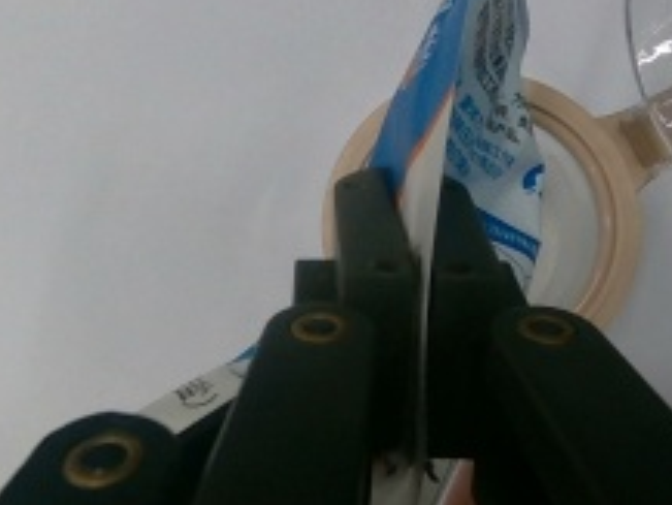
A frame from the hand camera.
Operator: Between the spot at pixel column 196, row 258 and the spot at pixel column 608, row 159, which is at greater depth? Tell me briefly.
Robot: the spot at pixel column 196, row 258
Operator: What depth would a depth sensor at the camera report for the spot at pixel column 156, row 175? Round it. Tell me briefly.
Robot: It's 27 centimeters away.
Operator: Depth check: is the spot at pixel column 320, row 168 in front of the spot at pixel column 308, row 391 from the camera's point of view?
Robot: no
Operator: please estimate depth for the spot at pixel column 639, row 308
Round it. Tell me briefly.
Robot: 26 centimeters, roughly.
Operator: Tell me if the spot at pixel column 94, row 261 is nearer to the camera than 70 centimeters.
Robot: yes
